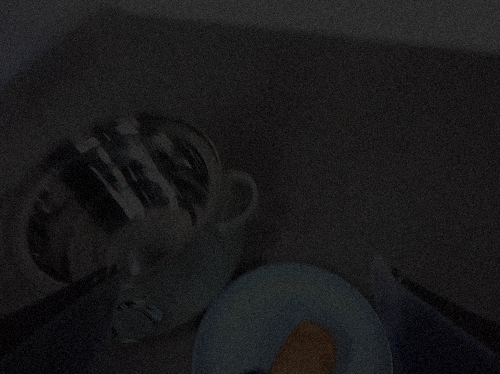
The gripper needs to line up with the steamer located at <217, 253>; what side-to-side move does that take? Left: 1.2 inches.
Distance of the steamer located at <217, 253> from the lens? 15.5 inches.
